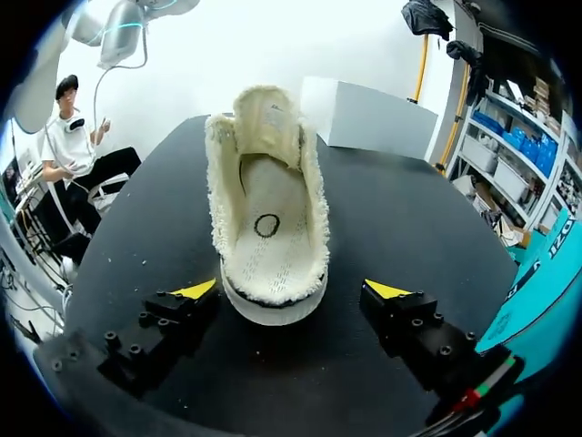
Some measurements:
Operator: Would a 19 cm slot accommodate the shoe @ (x=265, y=181) widthwise? Write 1 for yes and 0 for no.
Robot: 1
Operator: I'd like to know the distance between the shoe @ (x=265, y=181) and the insole @ (x=274, y=257). Measure in cm.
Robot: 10.9 cm
Operator: Which is the more distant of the insole @ (x=274, y=257) and the shoe @ (x=265, y=181)?
Robot: the shoe
